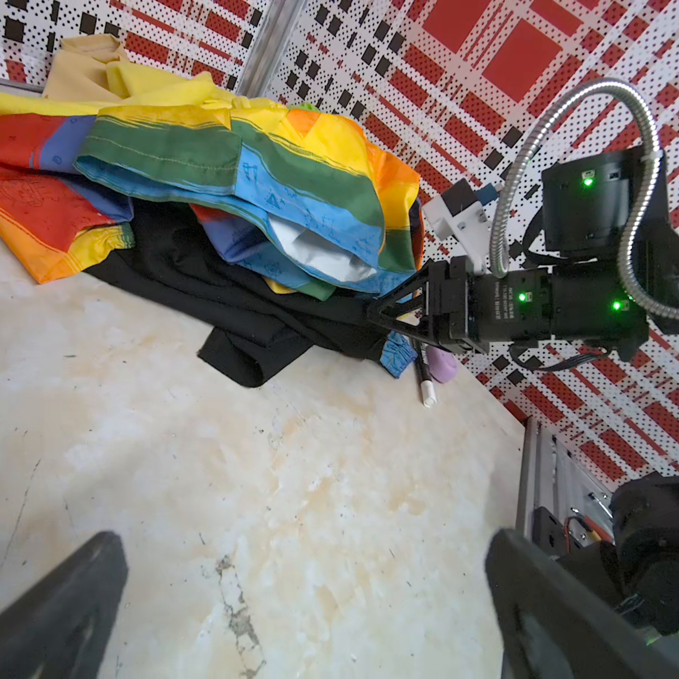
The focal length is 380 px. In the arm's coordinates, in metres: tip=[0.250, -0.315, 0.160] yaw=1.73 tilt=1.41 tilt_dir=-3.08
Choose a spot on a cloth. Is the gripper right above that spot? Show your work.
Cloth: pixel (254, 329)
Where the gripper would land: below the image
Gap right in the image ≈ 0.019 m
Gap up in the image ≈ 0.244 m
Image right, in the arm's axes = (cos(yaw), sin(yaw)) = (cos(1.73), sin(1.73)) = (-0.159, 0.987)
Image up, in the arm's axes = (-sin(yaw), cos(yaw)) = (-0.987, -0.159)
Move = gap right × image right + gap up × image up = 0.019 × (-0.159, 0.987) + 0.244 × (-0.987, -0.159) = (-0.244, -0.020) m
New position = tip + move = (0.250, -0.315) + (-0.244, -0.020) = (0.006, -0.335) m
Distance to move = √((-0.244)² + (-0.020)²) = 0.245 m
Lined up (within 0.02 m)? 0.245 ≥ 0.02, so no
